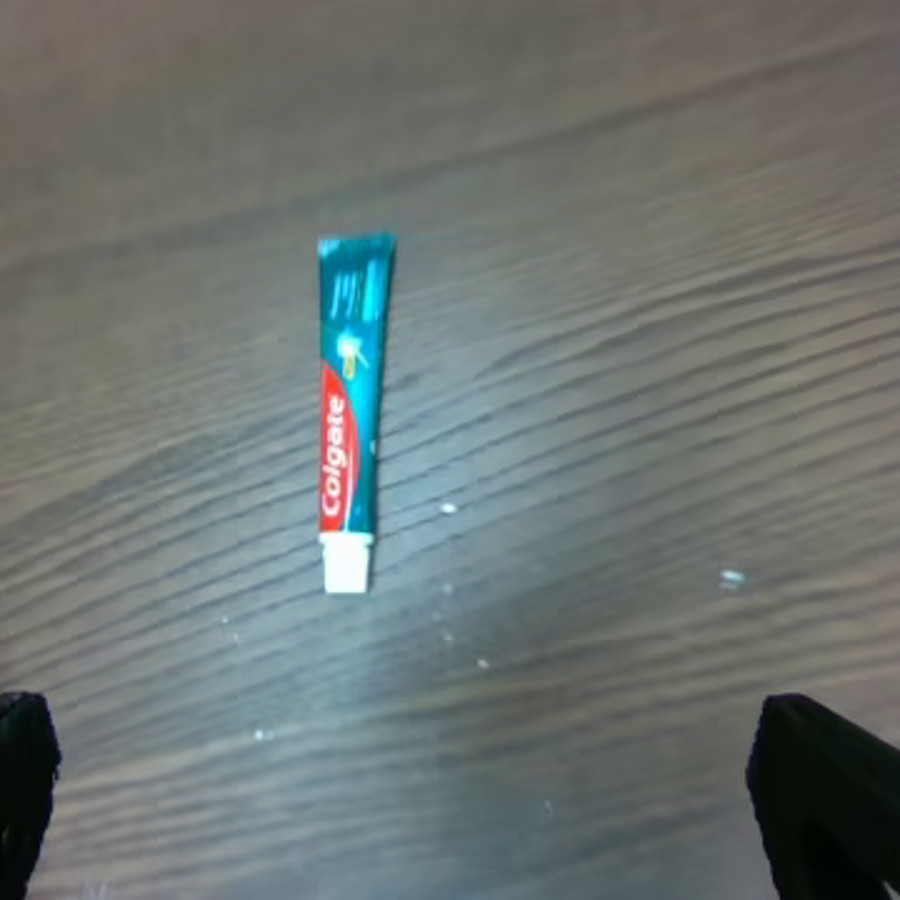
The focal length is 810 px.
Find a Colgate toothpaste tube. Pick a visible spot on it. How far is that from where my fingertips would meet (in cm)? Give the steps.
Where the fingertips would meet: at (388, 743), depth: about 9.5 cm
Colgate toothpaste tube: at (356, 258), depth: about 33.8 cm
Forward = object depth - fingertip depth = 33.8 - 9.5 = 24.3 cm
Right of the fingertips: about -1.4 cm
Down from the fingertips: about -11.3 cm
Total distance = sqrt(forward^2 + right^2 + down^2) = sqrt(24.3^2 + (-1.4)^2 + (-11.3)^2) = 26.8 cm
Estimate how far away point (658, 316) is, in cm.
33.1
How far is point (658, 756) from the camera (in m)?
0.305
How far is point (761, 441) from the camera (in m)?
0.320
